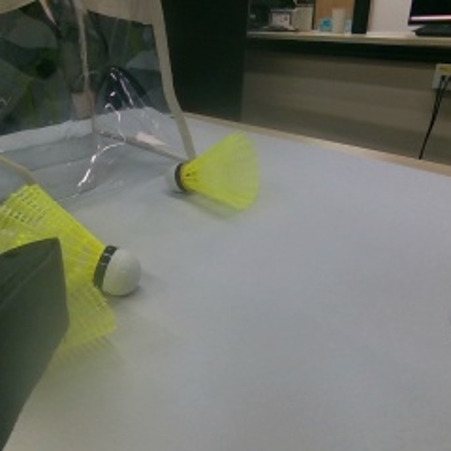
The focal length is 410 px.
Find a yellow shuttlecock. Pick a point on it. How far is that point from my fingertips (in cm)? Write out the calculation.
Where the fingertips would meet: pixel (255, 248), depth ≈ 11.2 cm
Yellow shuttlecock: pixel (218, 173), depth ≈ 34.0 cm
Ahead = object depth - fingertip depth = 34.0 - 11.2 = 22.8 cm
Right of the fingertips ≈ -1.2 cm
Down from the fingertips ≈ -4.9 cm
Total distance = √(ahead² + right² + down²) = √(22.8² + (-1.2)² + (-4.9)²) = 23.4 cm
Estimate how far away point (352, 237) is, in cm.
30.2
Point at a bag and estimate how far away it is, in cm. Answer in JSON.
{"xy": [25, 62], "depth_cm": 30.7}
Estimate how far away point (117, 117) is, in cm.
41.0
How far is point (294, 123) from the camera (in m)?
1.75
